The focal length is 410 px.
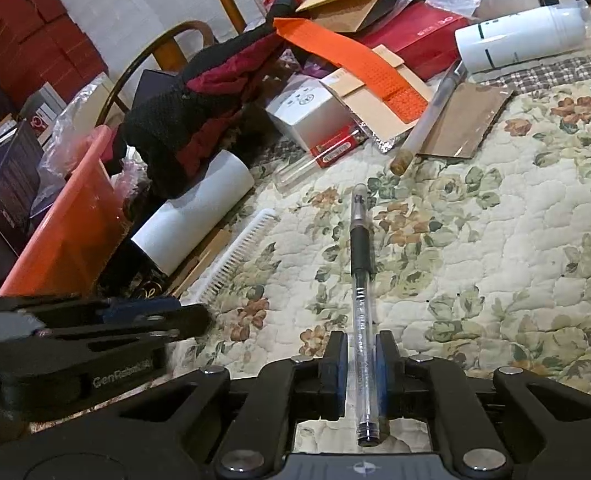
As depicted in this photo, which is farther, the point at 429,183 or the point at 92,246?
the point at 92,246

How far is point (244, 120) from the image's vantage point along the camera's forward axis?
33.9 centimetres

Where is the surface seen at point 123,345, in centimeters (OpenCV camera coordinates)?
(-7.8, 4.5, 16.8)

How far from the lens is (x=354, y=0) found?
12.41 inches

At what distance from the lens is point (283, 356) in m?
0.20

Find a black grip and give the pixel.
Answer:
[362,282]

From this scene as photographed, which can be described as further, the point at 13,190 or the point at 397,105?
the point at 13,190

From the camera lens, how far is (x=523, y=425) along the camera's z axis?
6.1 centimetres

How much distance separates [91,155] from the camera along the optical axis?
0.30m

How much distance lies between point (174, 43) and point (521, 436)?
1.62m

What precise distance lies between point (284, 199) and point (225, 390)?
0.21 metres

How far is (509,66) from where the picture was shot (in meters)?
0.24

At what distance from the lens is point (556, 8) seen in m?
0.20

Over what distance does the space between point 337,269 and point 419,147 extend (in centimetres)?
8.5

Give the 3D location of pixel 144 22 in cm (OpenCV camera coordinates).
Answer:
(-64.5, -86.4, 142.4)

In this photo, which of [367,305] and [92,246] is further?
[92,246]

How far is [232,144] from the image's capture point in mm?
338

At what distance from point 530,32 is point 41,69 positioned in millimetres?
1675
